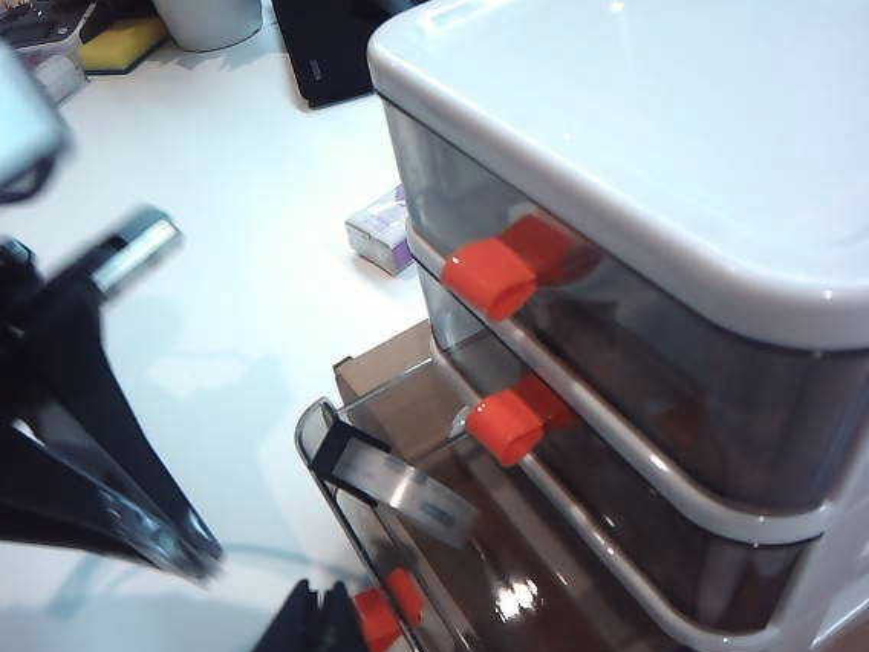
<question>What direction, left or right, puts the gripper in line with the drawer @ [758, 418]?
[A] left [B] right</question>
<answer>[B] right</answer>
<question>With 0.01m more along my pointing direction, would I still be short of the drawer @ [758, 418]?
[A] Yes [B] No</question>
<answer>[A] Yes</answer>
